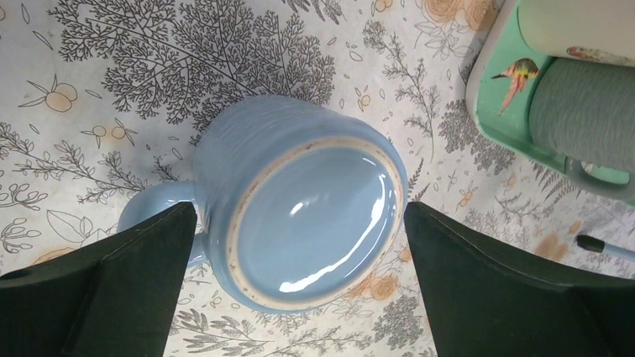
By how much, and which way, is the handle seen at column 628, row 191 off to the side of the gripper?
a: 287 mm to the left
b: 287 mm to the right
b

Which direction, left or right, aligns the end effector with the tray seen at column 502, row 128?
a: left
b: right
b

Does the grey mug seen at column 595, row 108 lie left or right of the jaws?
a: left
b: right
b

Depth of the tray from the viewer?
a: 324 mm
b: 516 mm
a

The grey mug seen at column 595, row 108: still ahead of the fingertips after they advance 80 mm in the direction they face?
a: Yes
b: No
a

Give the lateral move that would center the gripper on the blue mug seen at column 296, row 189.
2 mm to the left

